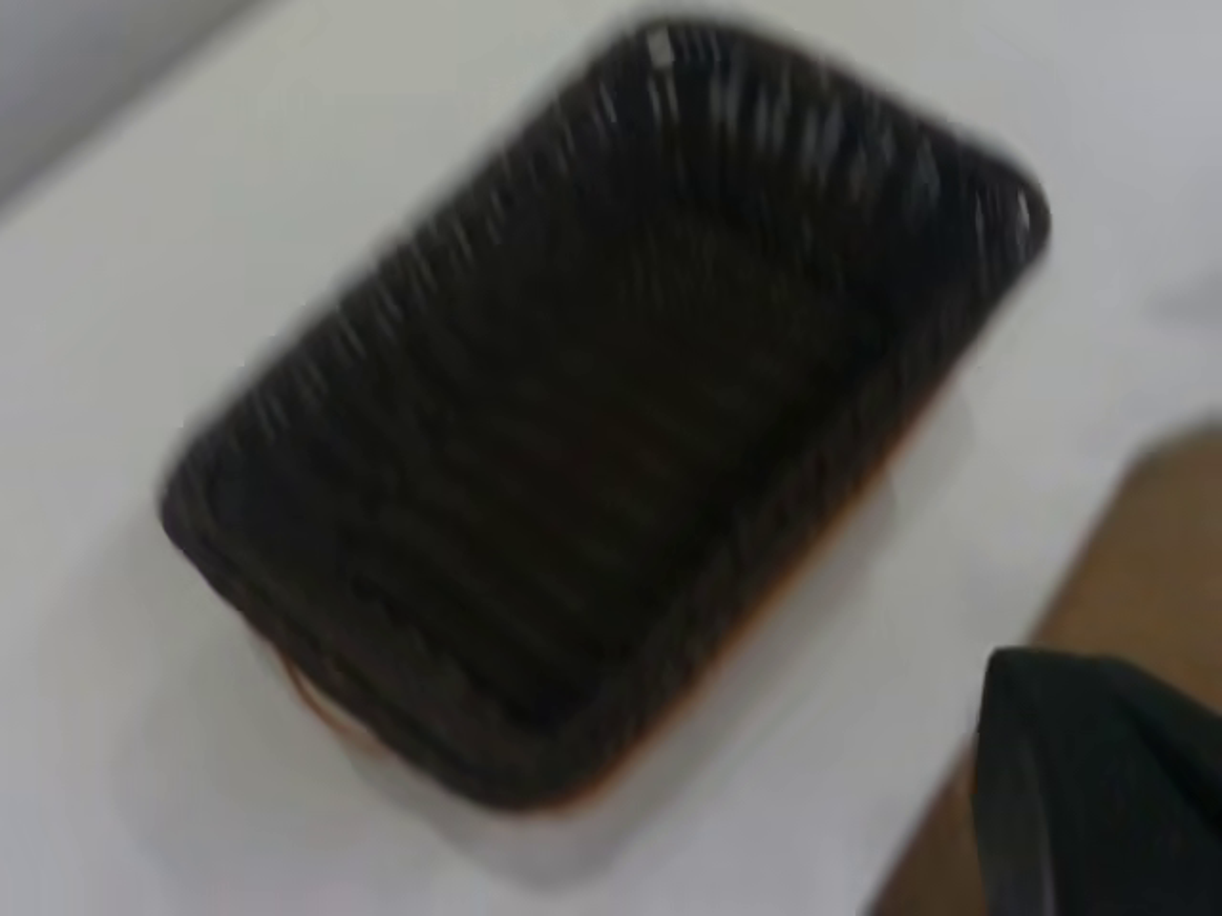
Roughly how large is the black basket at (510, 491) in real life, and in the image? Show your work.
True size ~ 30.3 cm
Edges: (323, 688), (881, 97)
Size in the image = sqrt((881 - 323)**2 + (688 - 97)**2) = 813 px
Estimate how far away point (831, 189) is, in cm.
49.6
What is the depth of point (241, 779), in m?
0.479
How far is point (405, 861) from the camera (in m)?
0.462
